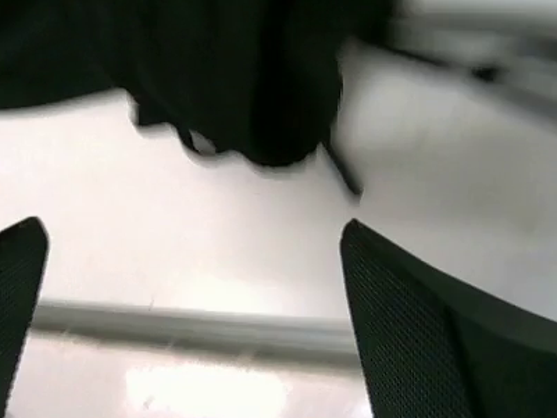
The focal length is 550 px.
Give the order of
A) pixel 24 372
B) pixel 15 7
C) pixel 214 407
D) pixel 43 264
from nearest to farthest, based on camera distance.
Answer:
pixel 43 264, pixel 15 7, pixel 214 407, pixel 24 372

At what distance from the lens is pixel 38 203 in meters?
0.31

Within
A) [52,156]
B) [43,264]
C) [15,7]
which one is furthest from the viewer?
[52,156]

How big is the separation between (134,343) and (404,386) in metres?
0.28

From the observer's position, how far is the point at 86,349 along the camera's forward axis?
374mm

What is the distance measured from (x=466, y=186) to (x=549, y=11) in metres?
0.07

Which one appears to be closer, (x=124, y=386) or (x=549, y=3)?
(x=549, y=3)

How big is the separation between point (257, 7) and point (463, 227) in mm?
119

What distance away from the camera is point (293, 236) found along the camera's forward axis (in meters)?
0.26

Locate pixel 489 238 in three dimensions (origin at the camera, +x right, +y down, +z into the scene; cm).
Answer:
(8.2, 1.1, 22.6)

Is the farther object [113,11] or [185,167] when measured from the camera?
[185,167]

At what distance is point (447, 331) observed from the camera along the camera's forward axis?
0.286 feet

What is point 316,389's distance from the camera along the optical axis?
0.31 m

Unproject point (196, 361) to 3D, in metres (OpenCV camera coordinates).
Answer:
(-0.051, 0.093, 0.334)

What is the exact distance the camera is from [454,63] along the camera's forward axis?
19.2 cm

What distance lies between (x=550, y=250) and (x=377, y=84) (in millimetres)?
92

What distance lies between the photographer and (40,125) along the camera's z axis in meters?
0.28

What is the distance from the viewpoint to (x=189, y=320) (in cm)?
32.4

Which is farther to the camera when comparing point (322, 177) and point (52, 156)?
point (52, 156)

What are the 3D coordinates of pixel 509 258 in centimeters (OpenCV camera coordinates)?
(9.0, 1.9, 22.8)

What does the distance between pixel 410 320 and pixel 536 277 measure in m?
0.15

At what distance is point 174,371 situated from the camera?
34.8 centimetres

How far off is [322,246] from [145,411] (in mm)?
216
